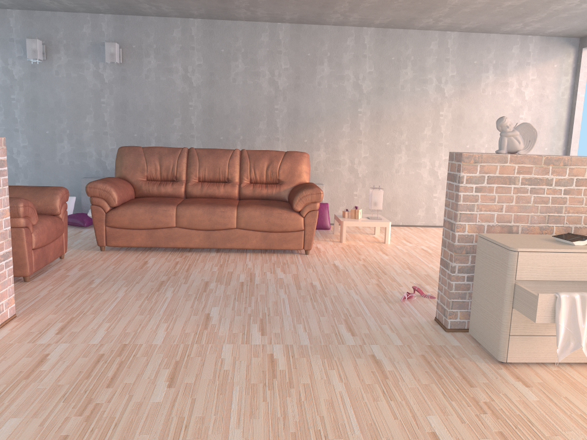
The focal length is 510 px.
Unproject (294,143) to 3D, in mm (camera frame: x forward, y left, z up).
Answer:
(6405, -18, 964)

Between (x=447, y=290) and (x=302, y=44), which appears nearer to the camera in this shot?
(x=447, y=290)

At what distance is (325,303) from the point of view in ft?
11.4

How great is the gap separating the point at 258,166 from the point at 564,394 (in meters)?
3.74

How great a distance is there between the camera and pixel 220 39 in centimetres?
614

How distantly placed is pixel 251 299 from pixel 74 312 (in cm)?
113

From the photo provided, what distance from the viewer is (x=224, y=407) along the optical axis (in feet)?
6.89

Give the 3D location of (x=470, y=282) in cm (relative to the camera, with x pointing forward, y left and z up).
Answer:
(298, -104, -36)

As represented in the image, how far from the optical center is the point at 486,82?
21.1ft

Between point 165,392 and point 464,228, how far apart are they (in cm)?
184

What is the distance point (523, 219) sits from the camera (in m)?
2.94

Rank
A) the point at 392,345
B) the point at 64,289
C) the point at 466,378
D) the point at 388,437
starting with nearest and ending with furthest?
the point at 388,437 < the point at 466,378 < the point at 392,345 < the point at 64,289

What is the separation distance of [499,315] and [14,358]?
2.42 metres

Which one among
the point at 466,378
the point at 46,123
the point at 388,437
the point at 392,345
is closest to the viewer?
the point at 388,437

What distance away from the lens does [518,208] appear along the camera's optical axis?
293cm

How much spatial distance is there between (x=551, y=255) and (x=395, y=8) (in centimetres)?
369

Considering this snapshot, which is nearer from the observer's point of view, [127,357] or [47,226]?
[127,357]

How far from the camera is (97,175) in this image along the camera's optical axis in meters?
6.30

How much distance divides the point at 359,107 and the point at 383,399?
4735 mm

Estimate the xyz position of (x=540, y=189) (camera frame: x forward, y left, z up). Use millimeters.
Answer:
(2920, -1417, 173)

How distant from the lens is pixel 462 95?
645 centimetres

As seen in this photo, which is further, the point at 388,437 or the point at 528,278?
the point at 528,278

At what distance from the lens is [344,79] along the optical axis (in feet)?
20.7
